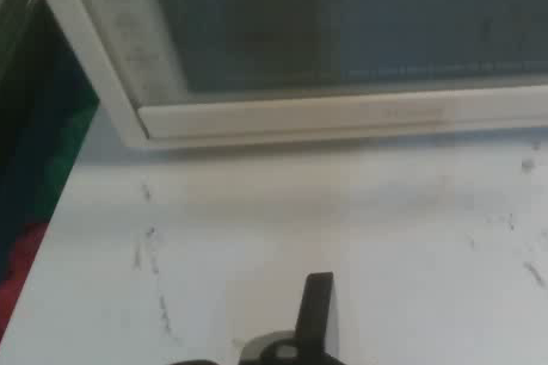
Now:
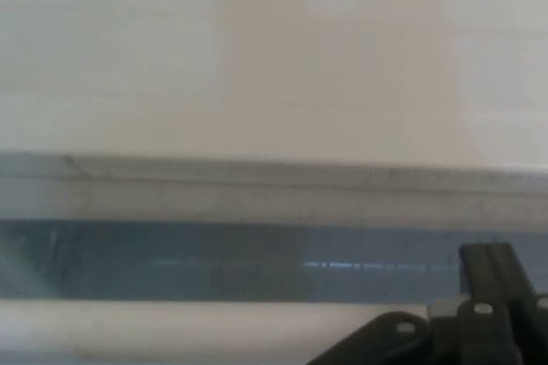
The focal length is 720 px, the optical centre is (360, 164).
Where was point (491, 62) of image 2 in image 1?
out of view
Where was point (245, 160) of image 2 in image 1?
out of view
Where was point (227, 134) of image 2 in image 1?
out of view
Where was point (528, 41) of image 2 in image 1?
out of view
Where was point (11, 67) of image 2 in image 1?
out of view
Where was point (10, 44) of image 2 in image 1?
out of view
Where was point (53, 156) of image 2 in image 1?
out of view
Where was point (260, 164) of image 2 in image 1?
out of view
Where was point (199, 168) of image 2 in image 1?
out of view
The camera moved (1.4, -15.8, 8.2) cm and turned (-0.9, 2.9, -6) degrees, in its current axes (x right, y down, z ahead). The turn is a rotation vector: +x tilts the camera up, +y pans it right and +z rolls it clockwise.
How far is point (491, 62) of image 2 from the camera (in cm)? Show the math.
In image 1: out of view, so can't triangulate
Depth ≈ 24.4 cm
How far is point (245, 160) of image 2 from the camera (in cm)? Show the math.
In image 1: out of view, so can't triangulate
Depth ≈ 22.1 cm
